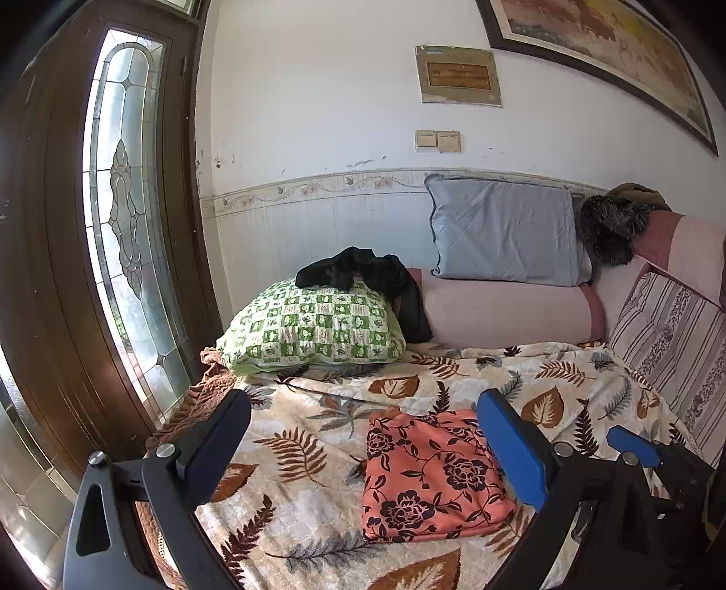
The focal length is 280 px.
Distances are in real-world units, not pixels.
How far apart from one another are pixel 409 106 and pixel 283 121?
0.52 m

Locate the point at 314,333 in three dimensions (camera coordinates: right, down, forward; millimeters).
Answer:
(-125, 57, 720)

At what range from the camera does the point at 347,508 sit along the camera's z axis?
1.257ft

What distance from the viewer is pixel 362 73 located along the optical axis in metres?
0.81

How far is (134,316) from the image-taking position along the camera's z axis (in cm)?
75.6

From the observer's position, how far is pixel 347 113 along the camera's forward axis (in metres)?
0.90

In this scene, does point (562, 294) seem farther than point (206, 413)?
Yes

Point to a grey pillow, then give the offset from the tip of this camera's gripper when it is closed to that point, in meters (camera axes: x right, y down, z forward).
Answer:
(504, 236), offset (0.491, -0.295, 0.716)

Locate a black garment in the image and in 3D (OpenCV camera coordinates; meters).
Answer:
(363,272), at (0.003, -0.125, 0.869)

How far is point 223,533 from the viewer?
0.31 metres

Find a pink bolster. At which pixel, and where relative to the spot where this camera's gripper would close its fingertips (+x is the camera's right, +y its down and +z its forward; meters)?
(504, 312), offset (0.452, -0.032, 0.673)

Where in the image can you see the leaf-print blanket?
(317, 430)

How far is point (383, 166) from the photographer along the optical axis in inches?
37.68

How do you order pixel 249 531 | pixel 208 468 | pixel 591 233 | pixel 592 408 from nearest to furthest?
pixel 208 468, pixel 249 531, pixel 592 408, pixel 591 233

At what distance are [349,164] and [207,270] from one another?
31.08 inches

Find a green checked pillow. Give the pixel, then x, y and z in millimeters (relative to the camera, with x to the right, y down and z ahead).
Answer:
(313, 325), at (-127, 35, 726)

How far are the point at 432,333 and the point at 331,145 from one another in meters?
0.81

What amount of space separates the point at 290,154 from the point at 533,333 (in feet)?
3.73

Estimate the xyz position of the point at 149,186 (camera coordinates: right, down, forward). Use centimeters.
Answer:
(-81.1, -48.1, 75.2)

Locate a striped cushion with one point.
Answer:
(671,344)

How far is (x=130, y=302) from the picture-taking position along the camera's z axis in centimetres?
73.6

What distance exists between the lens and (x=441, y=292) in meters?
0.87

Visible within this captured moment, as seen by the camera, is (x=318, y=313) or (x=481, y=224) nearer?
(x=318, y=313)
